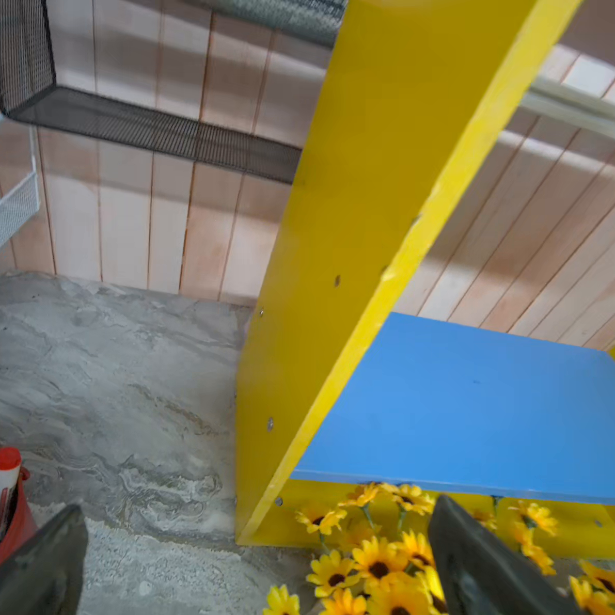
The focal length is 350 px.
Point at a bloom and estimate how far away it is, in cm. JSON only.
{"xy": [333, 569], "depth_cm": 23.8}
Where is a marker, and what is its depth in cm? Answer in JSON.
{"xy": [3, 478], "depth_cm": 21.0}
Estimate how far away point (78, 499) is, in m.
0.33
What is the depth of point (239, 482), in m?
0.35
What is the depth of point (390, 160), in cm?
15.0
